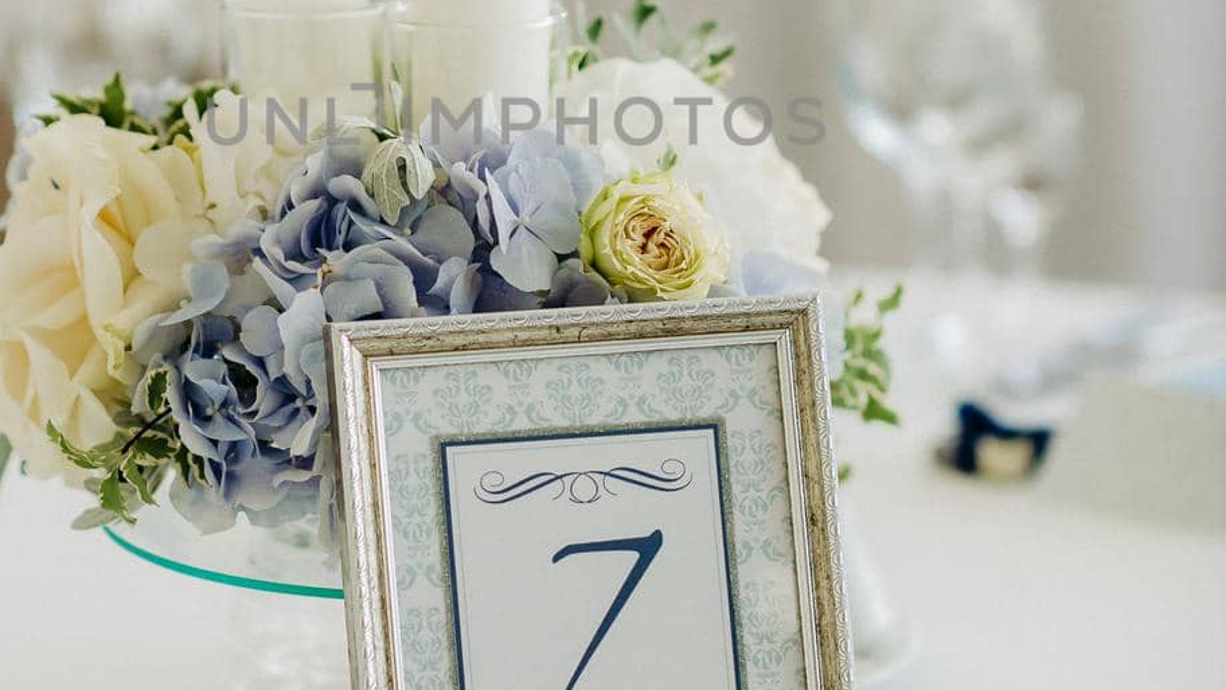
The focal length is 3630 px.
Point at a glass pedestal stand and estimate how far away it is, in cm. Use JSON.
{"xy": [317, 648], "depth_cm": 111.8}
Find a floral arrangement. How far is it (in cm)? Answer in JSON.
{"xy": [313, 238], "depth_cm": 102.9}
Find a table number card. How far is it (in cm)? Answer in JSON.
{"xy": [593, 640], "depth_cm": 100.3}
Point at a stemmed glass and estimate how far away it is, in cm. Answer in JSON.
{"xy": [938, 61], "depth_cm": 154.3}
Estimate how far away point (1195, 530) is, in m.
1.32
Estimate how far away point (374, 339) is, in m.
1.00
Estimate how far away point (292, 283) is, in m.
1.02
